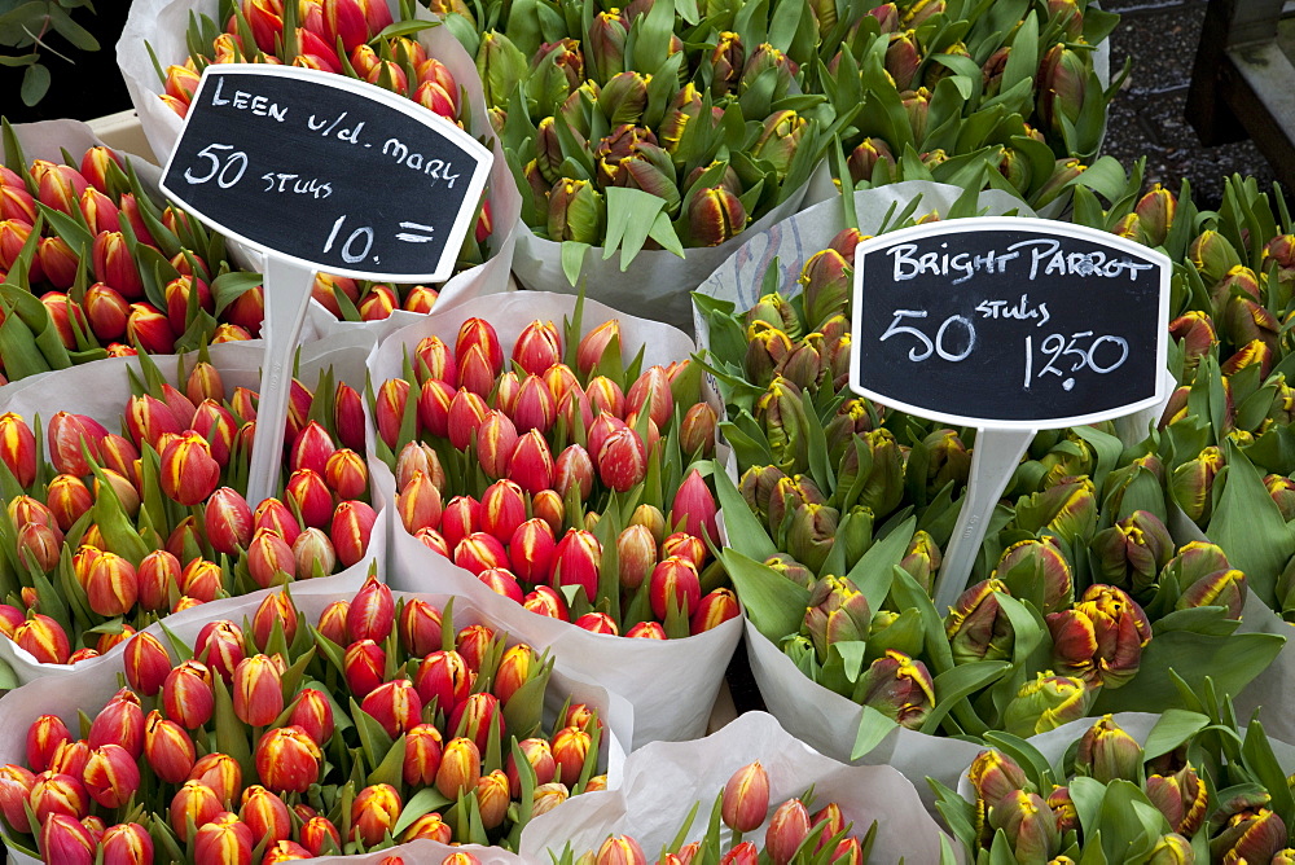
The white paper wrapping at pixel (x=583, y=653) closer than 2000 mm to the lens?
Yes
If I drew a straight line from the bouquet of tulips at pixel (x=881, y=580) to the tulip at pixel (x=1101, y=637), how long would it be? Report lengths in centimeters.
13.9
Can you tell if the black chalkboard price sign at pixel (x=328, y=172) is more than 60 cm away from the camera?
Yes
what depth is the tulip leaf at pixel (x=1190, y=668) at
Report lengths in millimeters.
1206
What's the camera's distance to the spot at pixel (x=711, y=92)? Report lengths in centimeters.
157.2
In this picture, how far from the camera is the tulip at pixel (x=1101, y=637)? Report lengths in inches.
46.9
